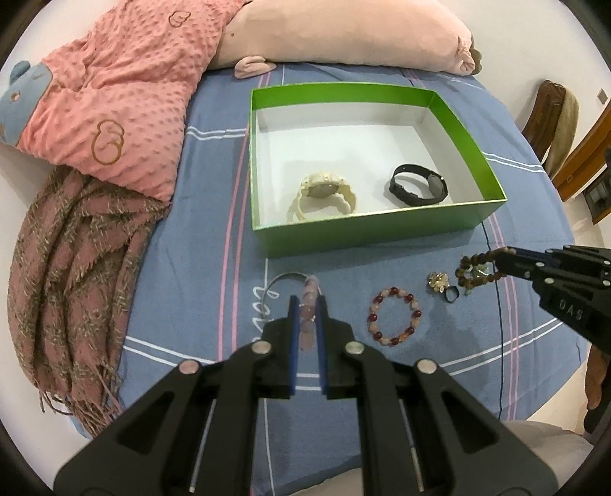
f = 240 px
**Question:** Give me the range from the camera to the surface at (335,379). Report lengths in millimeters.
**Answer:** approx. 65 mm

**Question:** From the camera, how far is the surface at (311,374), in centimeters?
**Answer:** approx. 19 cm

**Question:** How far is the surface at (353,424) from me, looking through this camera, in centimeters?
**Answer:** approx. 17 cm

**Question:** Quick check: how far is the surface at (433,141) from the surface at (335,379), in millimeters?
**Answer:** approx. 353 mm

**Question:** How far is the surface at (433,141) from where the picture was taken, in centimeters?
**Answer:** approx. 29 cm

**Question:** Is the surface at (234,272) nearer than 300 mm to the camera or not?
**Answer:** yes

